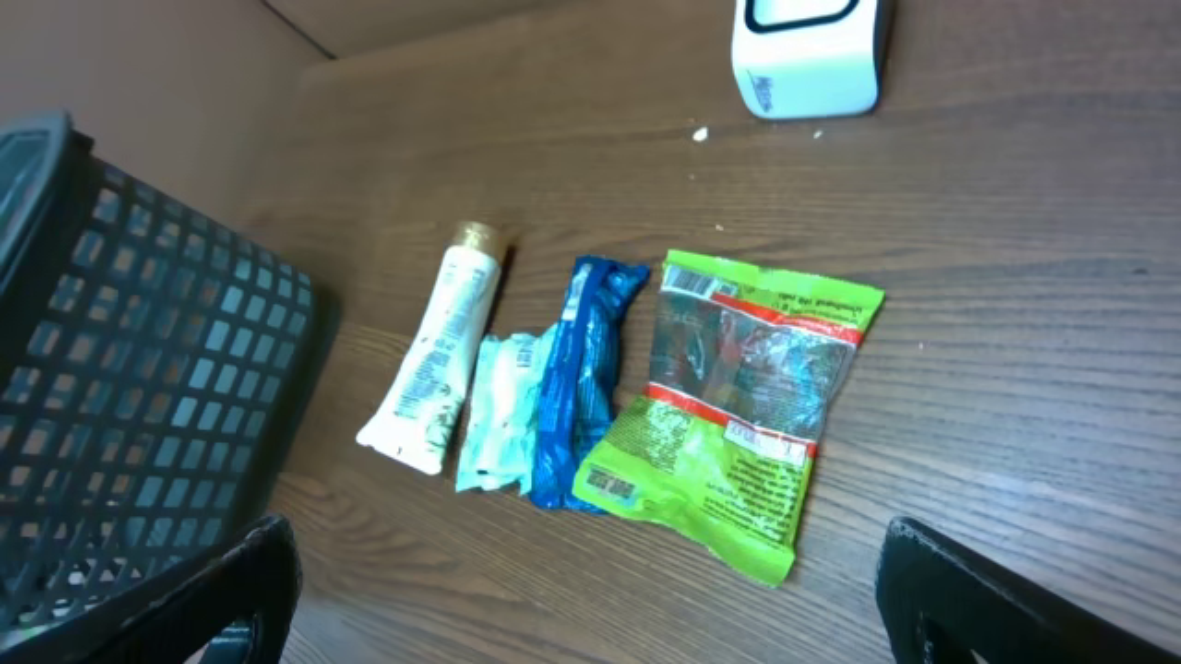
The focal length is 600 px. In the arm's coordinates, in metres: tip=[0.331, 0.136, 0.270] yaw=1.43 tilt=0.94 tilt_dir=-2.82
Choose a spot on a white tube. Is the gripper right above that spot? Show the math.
White tube: pixel (408, 430)
Going straight down, the gripper lands at: (857, 562)
Offset right in the image: about -0.320 m
Offset up in the image: about 0.098 m
Image right, in the arm's axes = (cos(yaw), sin(yaw)) = (cos(1.43), sin(1.43)) = (0.140, 0.990)
Image up, in the arm's axes = (-sin(yaw), cos(yaw)) = (-0.990, 0.140)
Move = offset right * image right + offset up * image up = -0.320 * (0.140, 0.990) + 0.098 * (-0.990, 0.140) = (-0.142, -0.303) m
Goal = tip + move = (0.331, 0.136) + (-0.142, -0.303) = (0.189, -0.167) m
Length of the move = sqrt((-0.142)^2 + (-0.303)^2) = 0.335 m
Lined up (within 0.02 m)? 0.335 >= 0.02, so no
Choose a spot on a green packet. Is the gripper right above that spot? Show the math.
Green packet: pixel (698, 463)
Going straight down, the gripper lands at: (857, 562)
Offset right in the image: about -0.076 m
Offset up in the image: about 0.054 m
Image right, in the arm's axes = (cos(yaw), sin(yaw)) = (cos(1.43), sin(1.43)) = (0.140, 0.990)
Image up, in the arm's axes = (-sin(yaw), cos(yaw)) = (-0.990, 0.140)
Move = offset right * image right + offset up * image up = -0.076 * (0.140, 0.990) + 0.054 * (-0.990, 0.140) = (-0.064, -0.068) m
Goal = tip + move = (0.331, 0.136) + (-0.064, -0.068) = (0.267, 0.068) m
Length of the move = sqrt((-0.064)^2 + (-0.068)^2) = 0.093 m
Lined up (within 0.02 m)? 0.093 >= 0.02, so no
